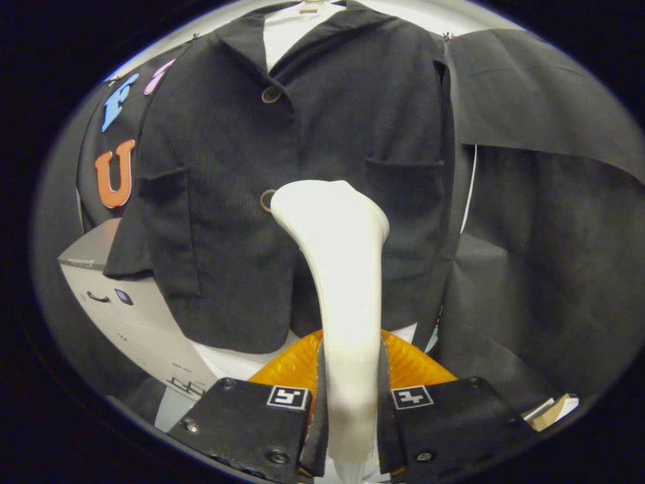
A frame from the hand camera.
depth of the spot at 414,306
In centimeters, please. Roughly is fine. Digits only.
25
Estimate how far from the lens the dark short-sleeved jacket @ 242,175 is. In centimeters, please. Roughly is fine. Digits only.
19
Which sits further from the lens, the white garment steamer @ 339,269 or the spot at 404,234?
spot at 404,234
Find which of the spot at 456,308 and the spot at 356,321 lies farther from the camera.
spot at 456,308
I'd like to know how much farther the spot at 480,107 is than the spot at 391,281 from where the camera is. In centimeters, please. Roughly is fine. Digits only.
21
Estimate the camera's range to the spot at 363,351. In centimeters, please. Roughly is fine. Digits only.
10
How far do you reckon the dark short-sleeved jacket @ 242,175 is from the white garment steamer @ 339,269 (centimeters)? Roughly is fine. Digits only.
14
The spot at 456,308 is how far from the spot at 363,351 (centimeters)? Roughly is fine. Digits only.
88
